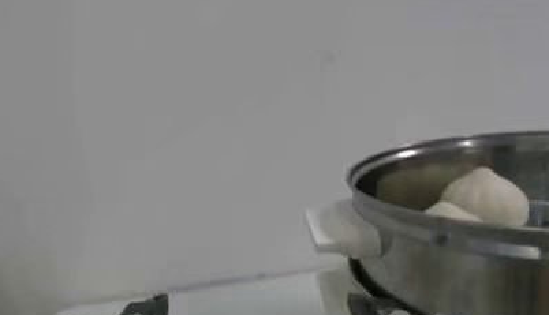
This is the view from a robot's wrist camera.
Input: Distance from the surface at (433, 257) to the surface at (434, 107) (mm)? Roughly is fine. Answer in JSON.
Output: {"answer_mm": 473}
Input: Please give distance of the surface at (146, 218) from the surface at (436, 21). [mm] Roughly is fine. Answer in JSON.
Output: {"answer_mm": 508}
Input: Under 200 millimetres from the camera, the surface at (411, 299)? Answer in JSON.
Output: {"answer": false}
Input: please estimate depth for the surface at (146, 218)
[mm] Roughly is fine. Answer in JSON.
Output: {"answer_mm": 658}
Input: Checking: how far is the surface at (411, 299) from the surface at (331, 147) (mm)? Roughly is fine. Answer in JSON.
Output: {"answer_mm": 408}
